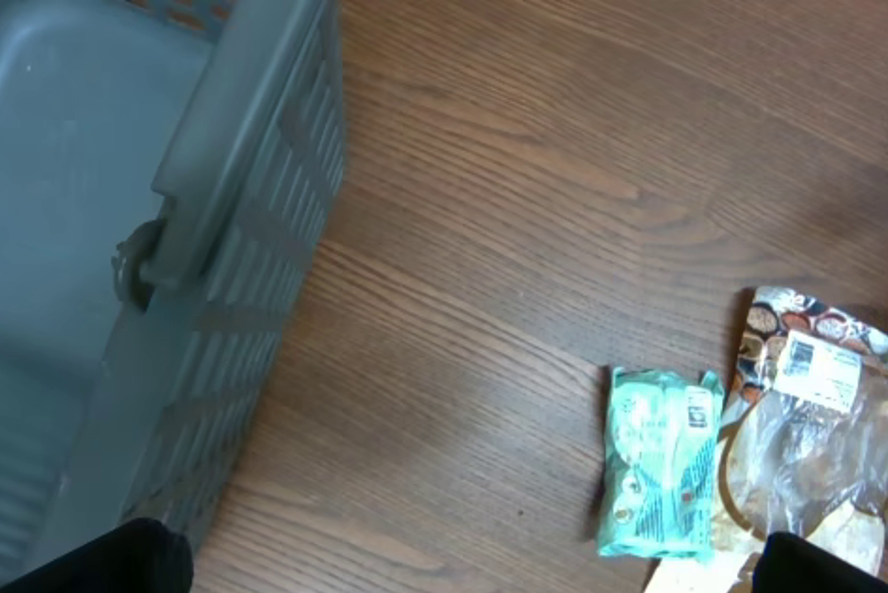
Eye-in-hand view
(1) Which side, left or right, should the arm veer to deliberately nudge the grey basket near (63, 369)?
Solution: left
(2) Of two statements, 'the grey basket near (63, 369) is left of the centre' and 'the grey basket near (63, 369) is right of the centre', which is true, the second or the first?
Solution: the first
